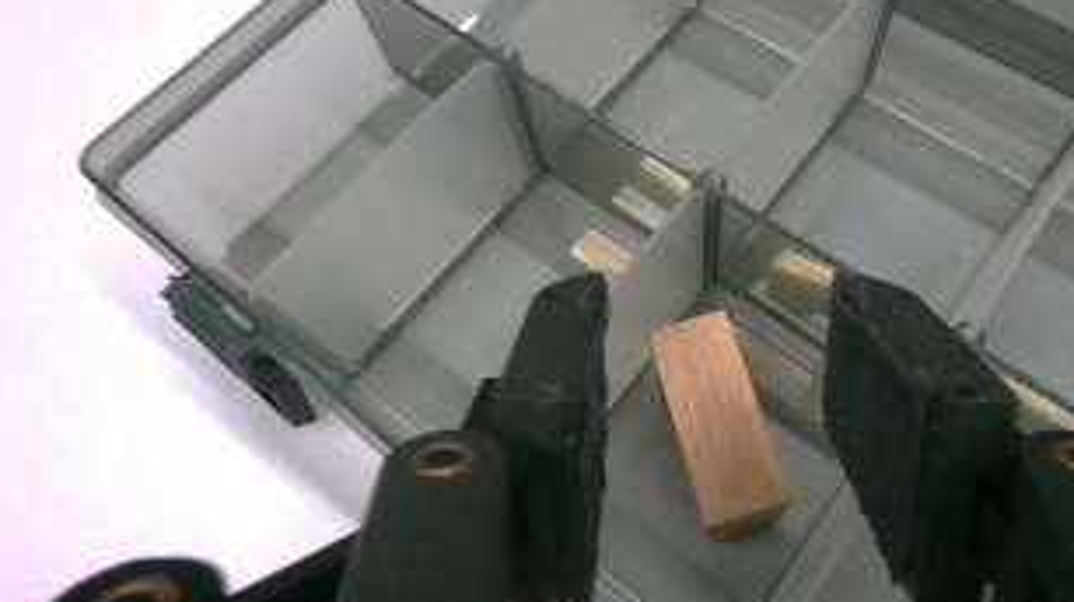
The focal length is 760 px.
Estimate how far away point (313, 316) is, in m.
0.140
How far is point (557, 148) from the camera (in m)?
0.158
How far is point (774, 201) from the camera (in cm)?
17.3
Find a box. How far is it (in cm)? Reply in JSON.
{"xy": [439, 201], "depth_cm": 15.1}
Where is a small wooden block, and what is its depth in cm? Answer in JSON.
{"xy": [718, 418], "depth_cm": 12.8}
